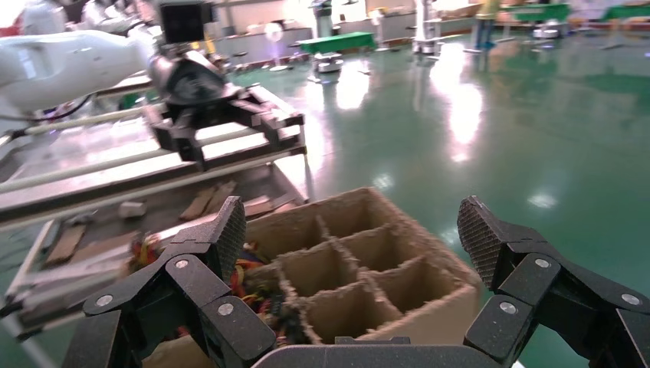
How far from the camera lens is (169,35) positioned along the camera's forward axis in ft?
1.09

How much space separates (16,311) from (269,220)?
3.649ft

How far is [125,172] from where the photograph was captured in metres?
1.05

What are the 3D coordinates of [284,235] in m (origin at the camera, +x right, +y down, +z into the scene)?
(-0.069, 0.078, 0.540)

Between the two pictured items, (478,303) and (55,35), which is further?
(55,35)

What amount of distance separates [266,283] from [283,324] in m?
0.09

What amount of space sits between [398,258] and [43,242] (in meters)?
1.53

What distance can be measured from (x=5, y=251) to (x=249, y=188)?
1692 millimetres

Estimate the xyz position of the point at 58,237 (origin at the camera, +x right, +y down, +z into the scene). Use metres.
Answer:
(-1.178, 0.219, 1.449)

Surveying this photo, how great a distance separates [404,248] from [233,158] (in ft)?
2.64

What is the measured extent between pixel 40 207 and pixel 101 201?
5.78 inches

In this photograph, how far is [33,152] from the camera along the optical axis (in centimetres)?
122.4

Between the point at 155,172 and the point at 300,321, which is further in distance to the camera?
the point at 155,172

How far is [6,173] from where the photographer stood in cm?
107.4

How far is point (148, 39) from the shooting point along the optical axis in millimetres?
496

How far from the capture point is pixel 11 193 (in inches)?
38.22

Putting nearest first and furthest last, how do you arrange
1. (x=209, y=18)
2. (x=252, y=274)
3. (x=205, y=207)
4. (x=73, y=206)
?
1. (x=209, y=18)
2. (x=252, y=274)
3. (x=73, y=206)
4. (x=205, y=207)

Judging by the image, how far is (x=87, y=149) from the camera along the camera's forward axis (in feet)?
4.02

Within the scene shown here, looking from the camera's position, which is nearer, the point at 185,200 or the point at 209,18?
the point at 209,18

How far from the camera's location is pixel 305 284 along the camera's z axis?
19.21 inches

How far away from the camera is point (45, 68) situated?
1.587 ft

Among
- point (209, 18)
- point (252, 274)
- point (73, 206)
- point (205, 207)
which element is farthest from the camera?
point (205, 207)

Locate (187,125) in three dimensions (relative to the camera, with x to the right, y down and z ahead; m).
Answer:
(-0.156, -0.069, 0.370)
